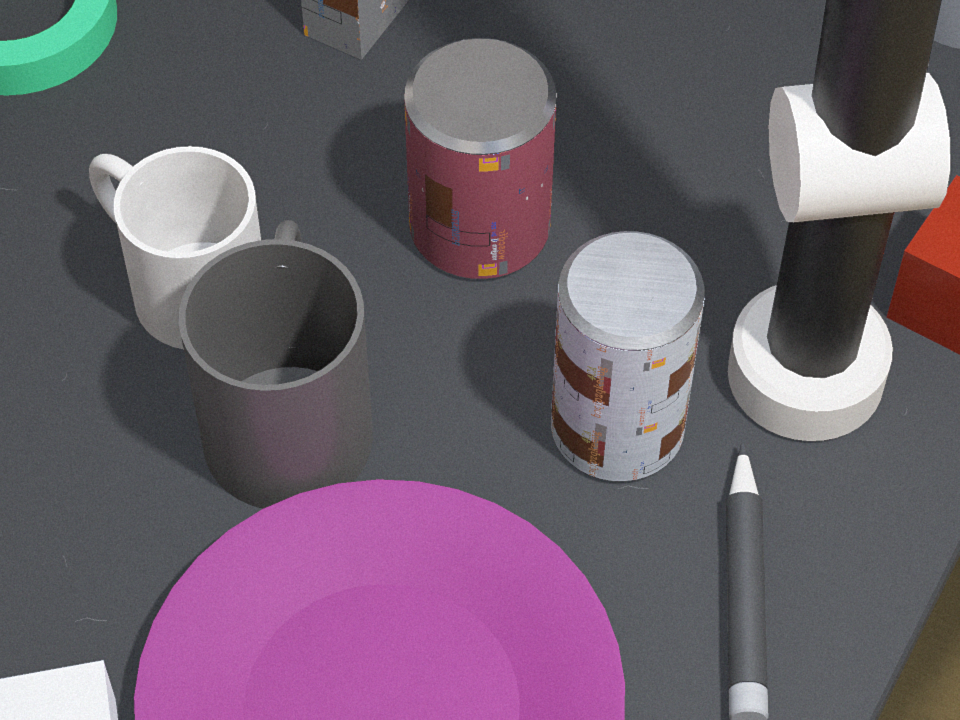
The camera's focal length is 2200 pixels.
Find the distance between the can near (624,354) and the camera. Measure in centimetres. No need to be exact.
98

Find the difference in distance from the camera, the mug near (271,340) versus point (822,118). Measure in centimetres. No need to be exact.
16

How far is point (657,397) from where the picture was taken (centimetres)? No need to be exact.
101

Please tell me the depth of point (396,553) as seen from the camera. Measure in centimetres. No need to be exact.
104

